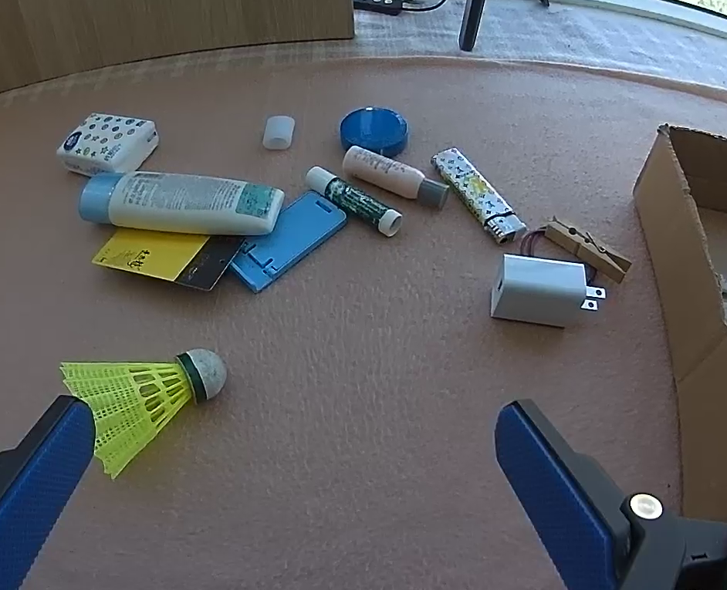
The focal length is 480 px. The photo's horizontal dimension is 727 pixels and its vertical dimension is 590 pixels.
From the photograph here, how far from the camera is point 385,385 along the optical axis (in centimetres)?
24.2

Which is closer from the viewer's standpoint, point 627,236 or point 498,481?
point 498,481

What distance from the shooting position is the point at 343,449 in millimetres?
225

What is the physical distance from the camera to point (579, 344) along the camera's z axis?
251 mm

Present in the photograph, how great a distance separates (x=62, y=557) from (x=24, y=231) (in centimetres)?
25.3

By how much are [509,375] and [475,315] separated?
1.58 inches

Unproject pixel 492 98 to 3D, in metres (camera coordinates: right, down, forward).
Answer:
(0.115, -0.164, 0.372)

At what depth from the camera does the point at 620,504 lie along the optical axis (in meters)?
0.070

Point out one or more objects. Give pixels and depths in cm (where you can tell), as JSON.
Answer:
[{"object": "white charger", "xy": [542, 290], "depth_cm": 23.3}, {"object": "yellow shuttlecock", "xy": [144, 396], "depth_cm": 20.2}, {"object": "blue lid", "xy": [373, 130], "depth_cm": 33.1}, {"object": "cardboard box", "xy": [700, 346]}, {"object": "bench", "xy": [329, 539], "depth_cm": 20.0}, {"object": "lotion tube", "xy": [183, 213], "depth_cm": 27.7}]

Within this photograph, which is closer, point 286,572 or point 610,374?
point 286,572

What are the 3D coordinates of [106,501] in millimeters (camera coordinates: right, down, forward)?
(-128, 110, 204)

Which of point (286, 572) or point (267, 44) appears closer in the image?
point (286, 572)

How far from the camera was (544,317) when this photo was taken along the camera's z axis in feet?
0.816

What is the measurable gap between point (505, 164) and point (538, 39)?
230mm

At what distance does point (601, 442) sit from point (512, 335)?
0.257 feet

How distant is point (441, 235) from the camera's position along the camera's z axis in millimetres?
294

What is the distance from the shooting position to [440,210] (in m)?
0.304

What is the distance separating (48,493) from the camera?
0.074 metres
